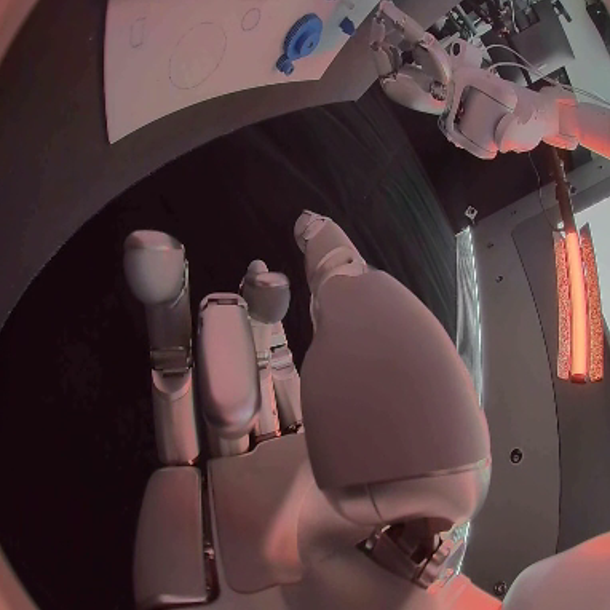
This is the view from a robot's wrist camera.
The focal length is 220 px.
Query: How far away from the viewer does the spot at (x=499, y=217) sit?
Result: 212.7 centimeters
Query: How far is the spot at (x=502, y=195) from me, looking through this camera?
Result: 210.3 centimeters
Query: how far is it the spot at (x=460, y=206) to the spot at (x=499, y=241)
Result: 70.7 centimeters
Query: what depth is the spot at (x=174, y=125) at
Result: 19.3 centimeters
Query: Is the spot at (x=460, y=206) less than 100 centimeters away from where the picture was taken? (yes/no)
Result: no
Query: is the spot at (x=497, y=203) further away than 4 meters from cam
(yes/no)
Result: no
